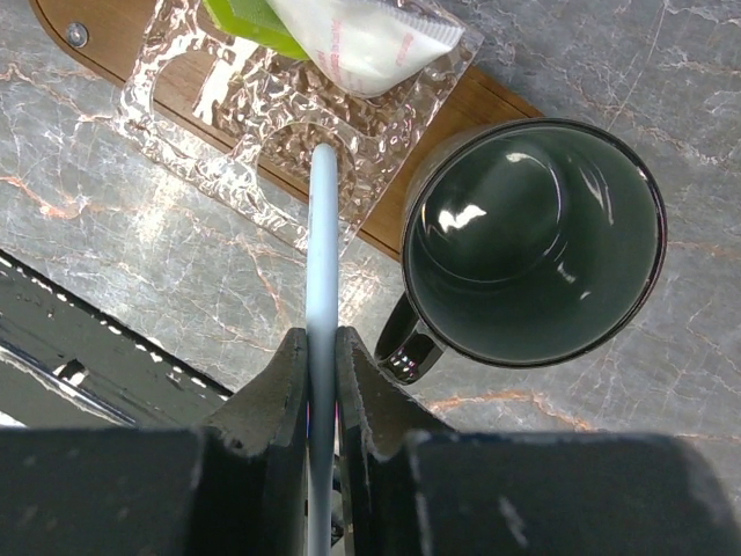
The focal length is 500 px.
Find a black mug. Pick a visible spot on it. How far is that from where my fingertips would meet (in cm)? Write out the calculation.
Where the fingertips would meet: at (323, 336), depth: about 15.0 cm
Black mug: at (534, 254), depth: about 25.1 cm
Ahead = object depth - fingertip depth = 25.1 - 15.0 = 10.1 cm
Right of the fingertips: about 10.5 cm
Down from the fingertips: about -3.0 cm
Total distance = sqrt(ahead^2 + right^2 + down^2) = sqrt(10.1^2 + 10.5^2 + (-3.0)^2) = 14.9 cm
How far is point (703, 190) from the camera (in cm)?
26.7
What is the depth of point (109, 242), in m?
0.318
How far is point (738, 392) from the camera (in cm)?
30.2
